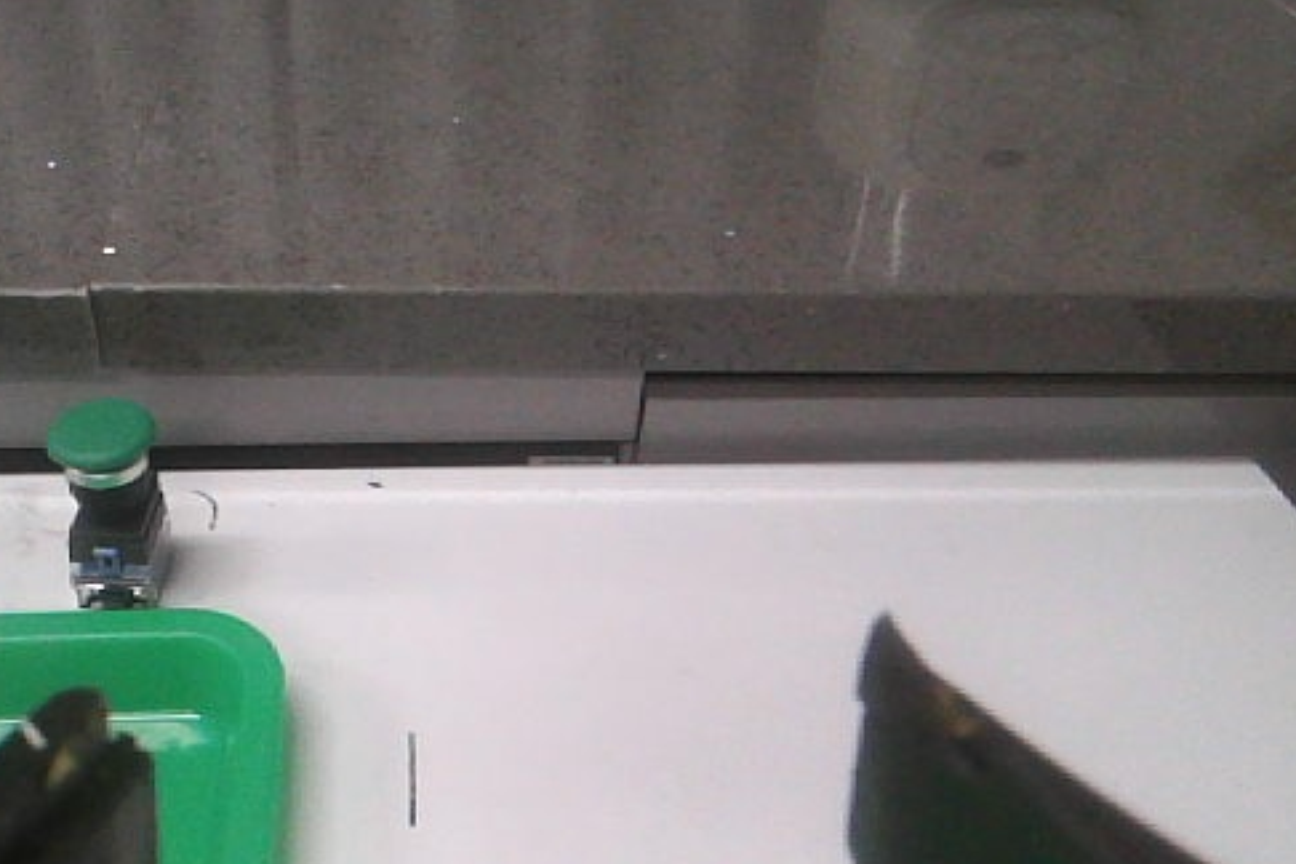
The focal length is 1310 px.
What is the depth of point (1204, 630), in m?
0.511
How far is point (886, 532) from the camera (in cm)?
55.3
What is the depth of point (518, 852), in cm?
42.1
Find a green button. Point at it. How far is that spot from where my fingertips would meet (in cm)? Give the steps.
Where the fingertips would meet: pixel (500, 774), depth ~ 11.7 cm
Green button: pixel (105, 433), depth ~ 47.3 cm
Ahead = object depth - fingertip depth = 47.3 - 11.7 = 35.6 cm
Right of the fingertips ~ -13.3 cm
Down from the fingertips ~ -2.5 cm
Total distance = sqrt(ahead**2 + right**2 + down**2) = sqrt(35.6**2 + (-13.3)**2 + (-2.5)**2) = 38.1 cm
